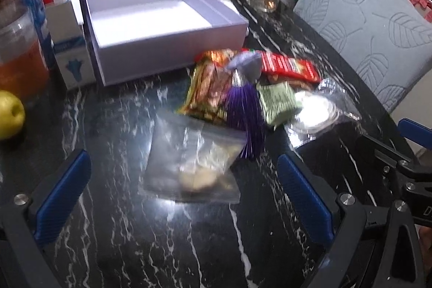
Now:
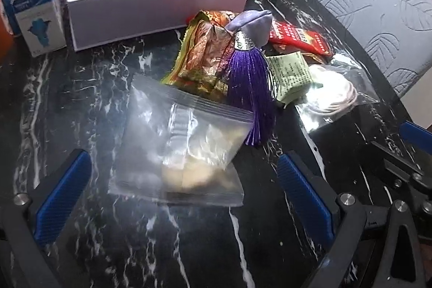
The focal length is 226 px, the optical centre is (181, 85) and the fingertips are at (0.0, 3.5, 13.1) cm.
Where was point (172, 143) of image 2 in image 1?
[186, 155]
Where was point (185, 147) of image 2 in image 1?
[195, 158]
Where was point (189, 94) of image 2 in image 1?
[197, 120]
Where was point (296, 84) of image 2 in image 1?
[283, 109]
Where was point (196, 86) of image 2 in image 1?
[203, 114]
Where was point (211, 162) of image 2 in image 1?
[214, 169]
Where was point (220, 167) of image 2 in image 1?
[220, 172]
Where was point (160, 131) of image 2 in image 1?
[177, 147]
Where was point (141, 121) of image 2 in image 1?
[162, 141]
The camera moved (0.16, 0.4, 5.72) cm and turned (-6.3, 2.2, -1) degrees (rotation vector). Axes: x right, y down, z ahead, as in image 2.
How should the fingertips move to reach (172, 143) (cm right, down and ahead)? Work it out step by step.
Match in image 1: (186, 155)
Lens distortion: too large to triangulate
Depth by eye ≈ 13.1 cm
Right of the camera = (x - centre x) × depth / focal length = (172 - 181) × 13.1 / 226 = -0.5 cm
Down from the camera = (y - centre y) × depth / focal length = (143 - 85) × 13.1 / 226 = 3.4 cm
Offset = (right, down, depth) - fingertips = (-0.5, 3.4, 13.1) - (0.0, 3.5, 13.1) = (-0.5, -0.1, 0.0) cm
Is that point where the fingertips would close? yes
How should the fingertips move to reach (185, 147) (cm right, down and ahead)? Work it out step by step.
Match in image 1: (195, 158)
Lens distortion: too large to triangulate
Depth by eye ≈ 13.2 cm
Right of the camera = (x - centre x) × depth / focal length = (185 - 181) × 13.2 / 226 = 0.2 cm
Down from the camera = (y - centre y) × depth / focal length = (147 - 85) × 13.2 / 226 = 3.6 cm
Offset = (right, down, depth) - fingertips = (0.2, 3.6, 13.2) - (0.0, 3.5, 13.1) = (0.2, 0.1, 0.1) cm
Is that point where the fingertips would close? yes
